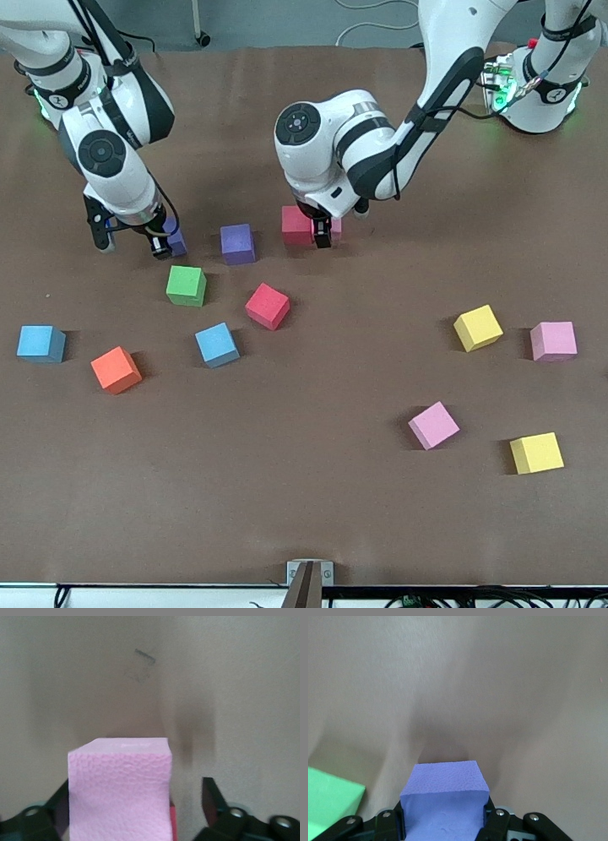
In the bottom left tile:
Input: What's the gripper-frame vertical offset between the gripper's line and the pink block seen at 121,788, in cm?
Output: up by 1.9
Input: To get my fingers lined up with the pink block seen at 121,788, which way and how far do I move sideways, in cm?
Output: left by 0.9
